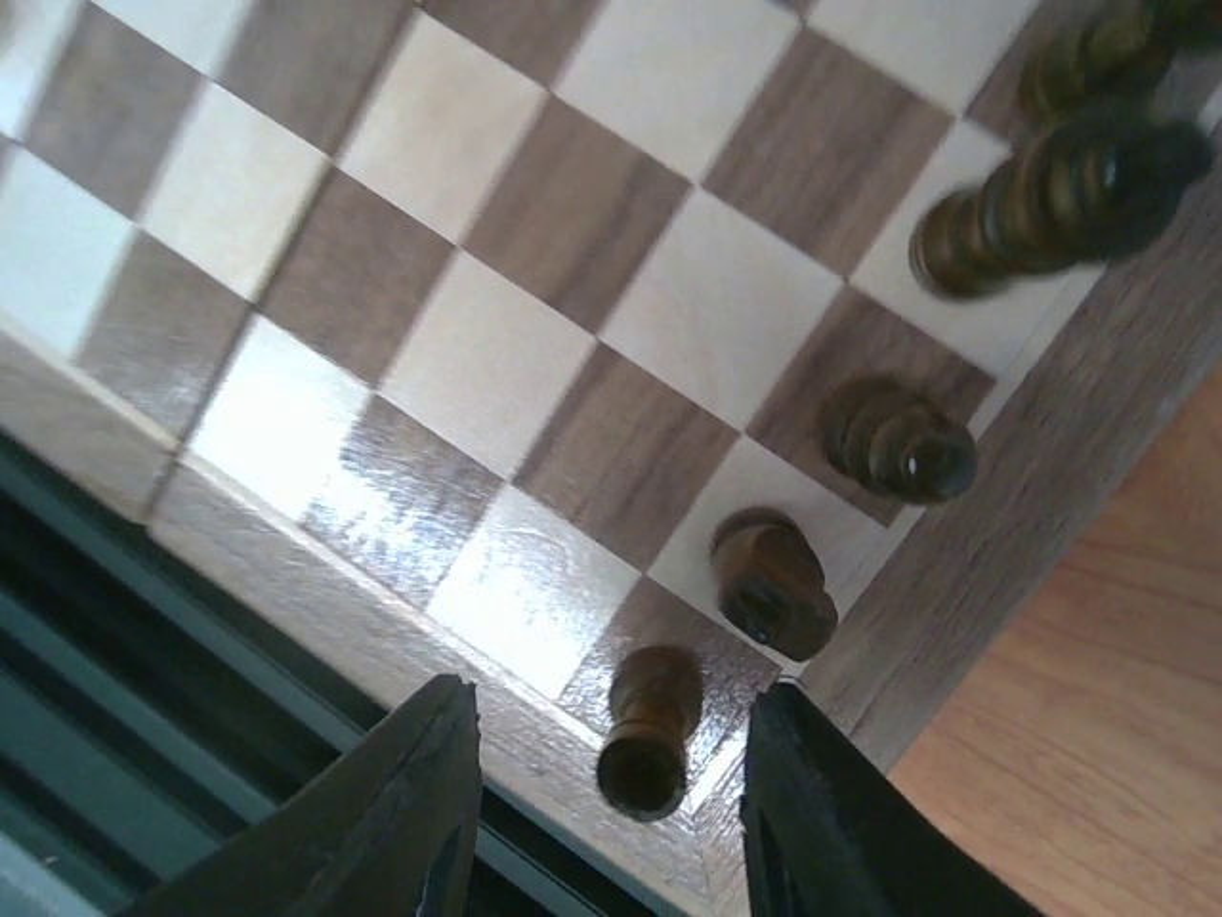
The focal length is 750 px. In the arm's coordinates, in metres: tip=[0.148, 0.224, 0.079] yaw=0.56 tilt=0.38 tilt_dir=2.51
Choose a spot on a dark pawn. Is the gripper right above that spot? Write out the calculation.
Dark pawn: at (774, 597)
Where the gripper would land: (655, 623)
Gap right in the image ≈ 0.019 m
Gap up in the image ≈ 0.017 m
Image right, in the arm's axes = (cos(yaw), sin(yaw)) = (cos(0.56), sin(0.56)) = (0.847, 0.531)
Image up, in the arm's axes = (-sin(yaw), cos(yaw)) = (-0.531, 0.847)
Move = gap right · image right + gap up · image up = 0.019 · (0.847, 0.531) + 0.017 · (-0.531, 0.847) = (0.007, 0.024) m
New position = tip + move = (0.148, 0.224) + (0.007, 0.024) = (0.155, 0.248) m
Distance to move = √(0.007² + 0.024²) = 0.025 m
Lined up (within 0.02 m)? 0.025 ≥ 0.02, so no
